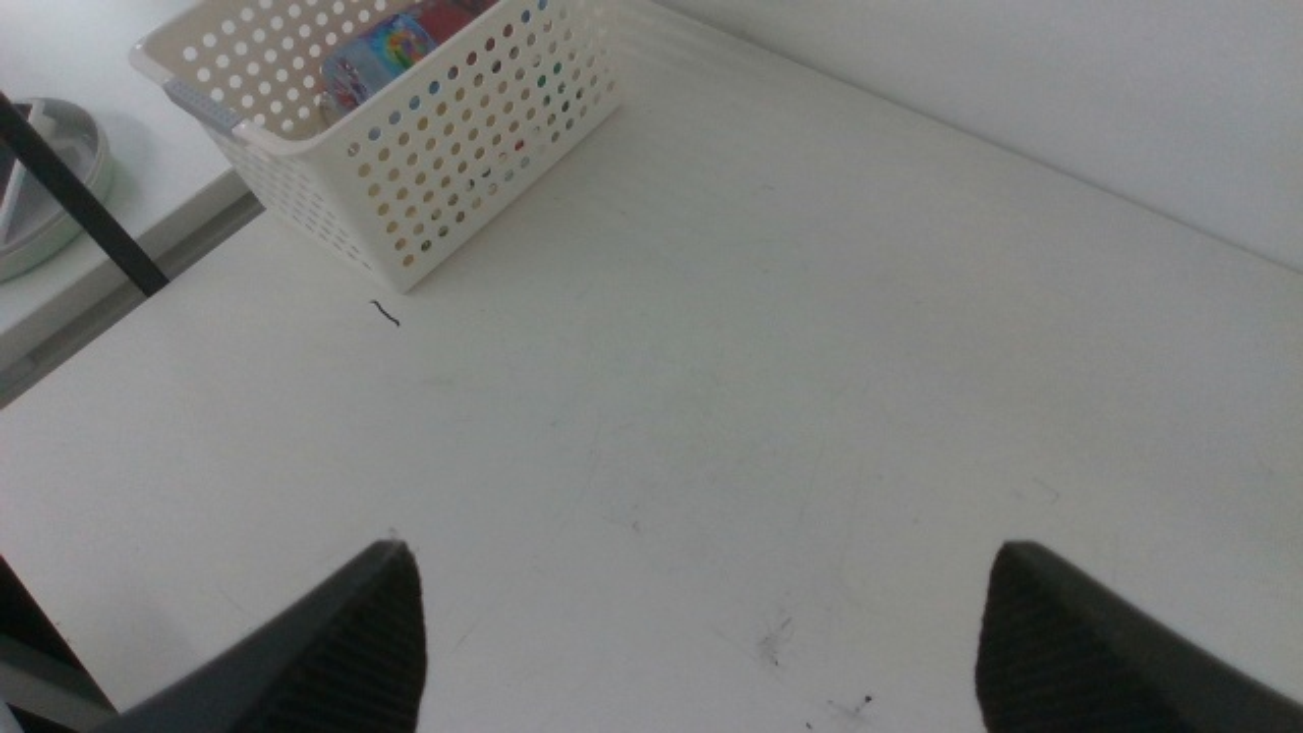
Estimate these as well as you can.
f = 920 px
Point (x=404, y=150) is 10 centimetres above the work surface.
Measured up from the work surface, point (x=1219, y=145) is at 6 centimetres.
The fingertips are 33 centimetres off the work surface.
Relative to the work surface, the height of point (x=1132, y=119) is 5 centimetres.
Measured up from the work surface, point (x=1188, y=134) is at 6 centimetres.
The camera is 44 centimetres above the work surface.
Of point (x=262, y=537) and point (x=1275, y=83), point (x=1275, y=83) is higher.
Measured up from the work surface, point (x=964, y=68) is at 5 centimetres.
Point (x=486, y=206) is 2 centimetres above the work surface.
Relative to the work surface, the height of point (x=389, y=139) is 12 centimetres.
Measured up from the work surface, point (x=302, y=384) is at 0 centimetres.
